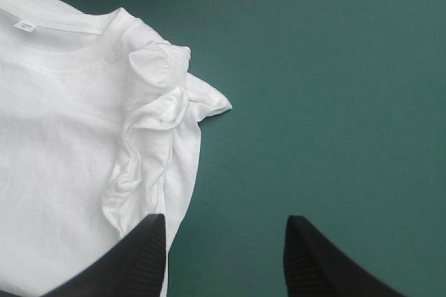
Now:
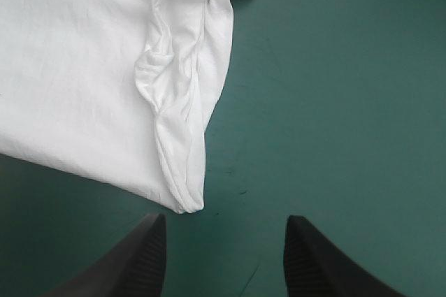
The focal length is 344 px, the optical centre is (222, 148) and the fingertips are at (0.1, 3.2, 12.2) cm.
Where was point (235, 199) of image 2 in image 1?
out of view
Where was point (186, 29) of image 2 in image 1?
[155, 155]
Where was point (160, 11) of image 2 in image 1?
[130, 139]
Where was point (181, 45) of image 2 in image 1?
[149, 172]
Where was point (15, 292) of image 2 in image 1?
out of view
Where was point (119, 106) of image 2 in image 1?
[85, 226]
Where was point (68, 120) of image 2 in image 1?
[31, 242]
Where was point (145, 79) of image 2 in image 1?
[112, 204]
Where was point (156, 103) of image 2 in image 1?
[121, 228]
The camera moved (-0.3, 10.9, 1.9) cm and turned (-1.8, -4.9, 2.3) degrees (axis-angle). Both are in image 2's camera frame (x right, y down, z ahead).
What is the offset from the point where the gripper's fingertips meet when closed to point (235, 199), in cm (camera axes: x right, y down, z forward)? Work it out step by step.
Same point in image 1: out of view, so can't triangulate
Depth ≈ 32.6 cm
Right of the camera = (x - centre x) * depth / focal length = (235 - 222) * 32.6 / 344 = 1.2 cm
Down from the camera = (y - centre y) * depth / focal length = (199 - 148) * 32.6 / 344 = 4.8 cm
From the fingertips = (right, down, depth) - fingertips = (1.2, 4.8, 32.6) - (0.1, 3.2, 12.2) = (1.1, 1.6, 20.4) cm
Between the fingers? no
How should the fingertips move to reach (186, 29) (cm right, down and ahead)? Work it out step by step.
Same point in image 1: (155, 155)
Lens distortion: small
Without the rotation = (155, 155) rotated by (1.8, 4.9, -2.3) degrees = (185, 146)
Disparity in y = 146 - 29 = 117 px
Pixels from centre = 146 - 148 = -2 px
Depth = (focal length * move down - pixels from centre * move ahead) / disparity = (344 * 10.9 - (-2) * 1.9) / 117 = (3749.6 - (-3.8)) / 117 = 3753.4 / 117 = 32.1 cm
Right of the camera = (x - centre x) * depth / focal length = (186 - 222) * 32.1 / 344 = -3.4 cm
Down from the camera = (y - centre y) * depth / focal length = (29 - 148) * 32.1 / 344 = -11.1 cm
From the fingertips = (right, down, depth) - fingertips = (-3.4, -11.1, 32.1) - (0.1, 3.2, 12.2) = (-3.5, -14.3, 19.9) cm
Between the fingers? no
